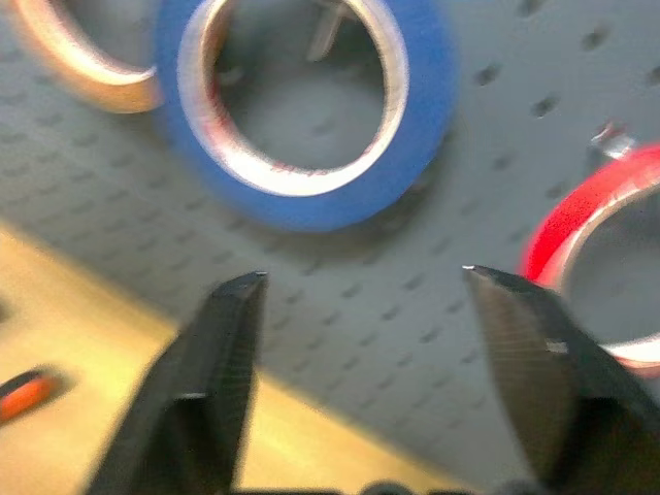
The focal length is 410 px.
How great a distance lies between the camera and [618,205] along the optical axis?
137 mm

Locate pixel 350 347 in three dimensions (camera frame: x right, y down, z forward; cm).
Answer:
(1.4, 5.7, 23.9)

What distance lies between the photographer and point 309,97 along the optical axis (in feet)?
0.542

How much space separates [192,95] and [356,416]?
21.5 centimetres

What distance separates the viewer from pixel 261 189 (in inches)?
6.71

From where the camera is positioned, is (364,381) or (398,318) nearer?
(398,318)

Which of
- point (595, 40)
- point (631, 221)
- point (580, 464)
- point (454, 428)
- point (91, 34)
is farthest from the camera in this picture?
point (454, 428)

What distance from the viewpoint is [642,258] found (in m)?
0.164

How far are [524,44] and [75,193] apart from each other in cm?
24.8

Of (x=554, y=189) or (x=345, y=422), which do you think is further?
(x=345, y=422)

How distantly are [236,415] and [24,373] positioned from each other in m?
0.201

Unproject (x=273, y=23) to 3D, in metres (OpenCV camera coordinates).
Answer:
(-0.020, -0.087, 0.155)

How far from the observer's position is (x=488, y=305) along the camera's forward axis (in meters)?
0.095

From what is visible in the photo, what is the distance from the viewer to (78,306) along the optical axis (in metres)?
0.260

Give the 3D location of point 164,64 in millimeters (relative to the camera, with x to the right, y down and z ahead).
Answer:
(-62, -71, 154)

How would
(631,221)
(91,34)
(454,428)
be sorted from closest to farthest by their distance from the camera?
(631,221) → (91,34) → (454,428)

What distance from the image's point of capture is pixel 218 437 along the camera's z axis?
67mm

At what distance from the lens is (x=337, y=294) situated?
221mm

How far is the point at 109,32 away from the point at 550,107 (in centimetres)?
18.9

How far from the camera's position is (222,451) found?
6.9 cm

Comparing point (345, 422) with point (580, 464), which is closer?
point (580, 464)

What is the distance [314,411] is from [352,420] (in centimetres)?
2.6

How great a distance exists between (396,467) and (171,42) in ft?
0.875
